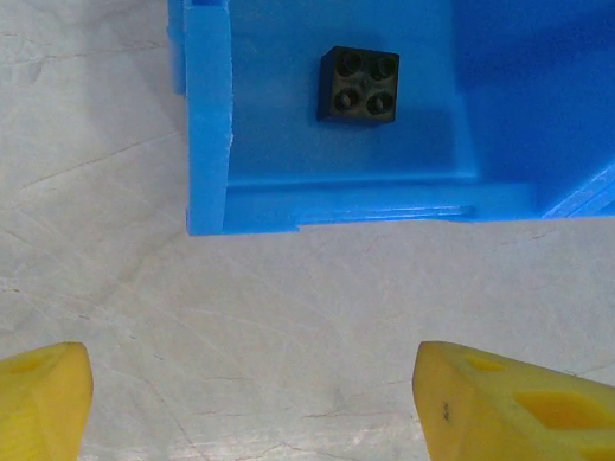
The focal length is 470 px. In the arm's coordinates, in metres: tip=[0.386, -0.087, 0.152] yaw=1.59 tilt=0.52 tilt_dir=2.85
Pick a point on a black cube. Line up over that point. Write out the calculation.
Black cube: pixel (358, 84)
Spot straight below the gripper: (201, 277)
Error right in the picture ≈ 0.070 m
Error up in the picture ≈ 0.088 m
Picture right, in the arm's axes = (cos(yaw), sin(yaw)) = (cos(1.59), sin(1.59)) = (-0.019, 1.000)
Picture up, in the arm's axes = (-sin(yaw), cos(yaw)) = (-1.000, -0.019)
Move = error right × picture right + error up × picture up = 0.070 × (-0.019, 1.000) + 0.088 × (-1.000, -0.019) = (-0.089, 0.068) m
Target = tip + move = (0.386, -0.087) + (-0.089, 0.068) = (0.297, -0.019) m
Distance to move = √((-0.089)² + 0.068²) = 0.112 m
Already lined up (within 0.02 m)? 0.112 ≥ 0.02, so no
